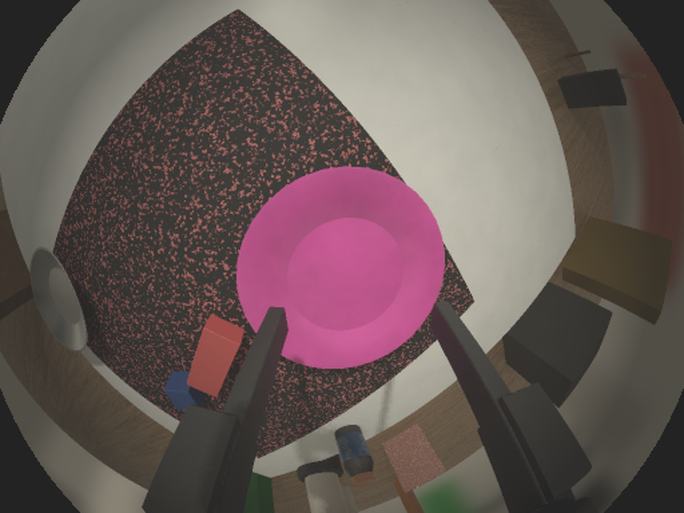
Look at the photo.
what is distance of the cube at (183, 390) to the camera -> 165 millimeters or so.
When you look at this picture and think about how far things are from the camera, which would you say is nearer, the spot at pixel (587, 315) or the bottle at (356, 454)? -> Going with the bottle at (356, 454).
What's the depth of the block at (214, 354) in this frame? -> 169 millimeters or so.
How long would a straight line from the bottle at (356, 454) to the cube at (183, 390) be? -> Around 229 millimeters, point to point.
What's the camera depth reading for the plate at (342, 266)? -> Around 198 millimeters.
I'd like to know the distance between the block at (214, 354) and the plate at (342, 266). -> Estimated: 143 millimeters.
